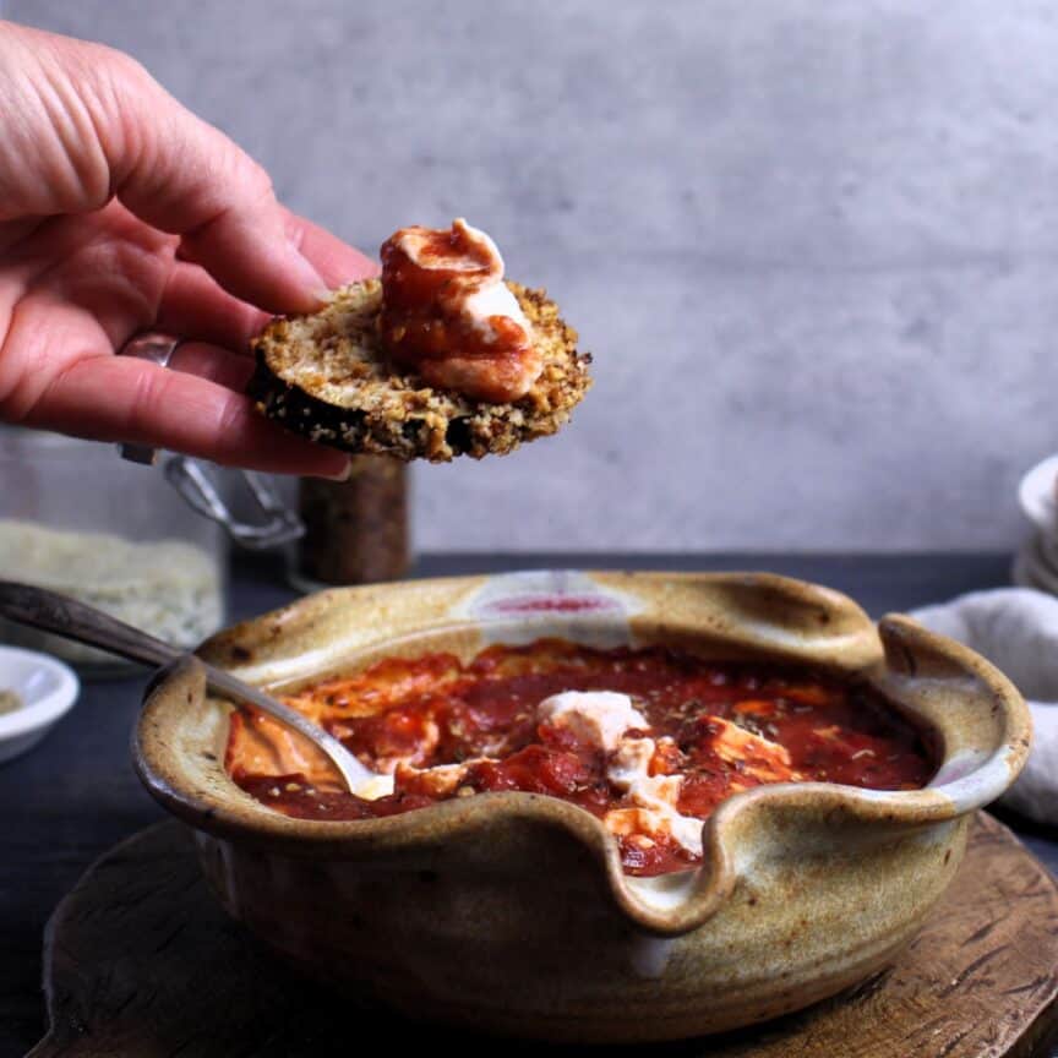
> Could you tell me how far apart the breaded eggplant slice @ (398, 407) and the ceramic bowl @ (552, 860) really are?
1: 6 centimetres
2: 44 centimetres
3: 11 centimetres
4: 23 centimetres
3
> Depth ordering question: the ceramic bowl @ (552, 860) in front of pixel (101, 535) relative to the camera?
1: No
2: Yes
2
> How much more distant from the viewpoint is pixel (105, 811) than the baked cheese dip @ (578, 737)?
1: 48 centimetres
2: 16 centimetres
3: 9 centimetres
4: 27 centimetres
3
